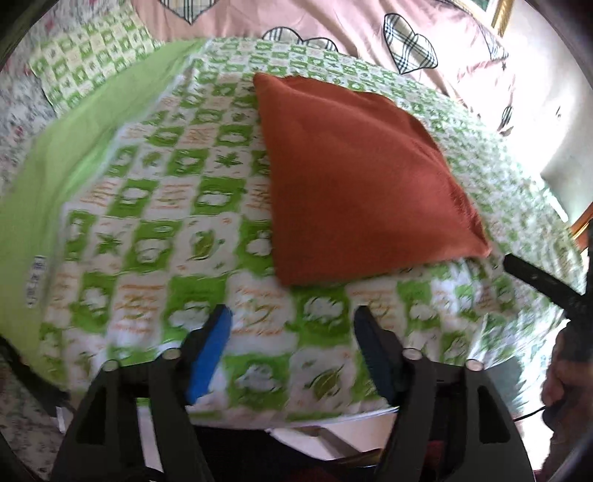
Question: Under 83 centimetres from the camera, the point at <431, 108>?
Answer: yes

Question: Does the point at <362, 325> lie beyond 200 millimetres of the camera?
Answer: no

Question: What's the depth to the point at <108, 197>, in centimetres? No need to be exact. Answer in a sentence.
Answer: The z-distance from the camera to the point at <108, 197> is 15 centimetres.

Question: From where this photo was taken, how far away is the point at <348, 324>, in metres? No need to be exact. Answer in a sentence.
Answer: The estimated depth of the point at <348, 324> from the camera is 0.14 metres.

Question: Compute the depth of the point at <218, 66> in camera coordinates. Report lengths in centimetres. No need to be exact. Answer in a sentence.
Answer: The distance between the lens and the point at <218, 66> is 32 centimetres.

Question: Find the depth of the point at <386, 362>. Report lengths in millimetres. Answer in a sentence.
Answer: The distance from the camera to the point at <386, 362> is 71 millimetres.

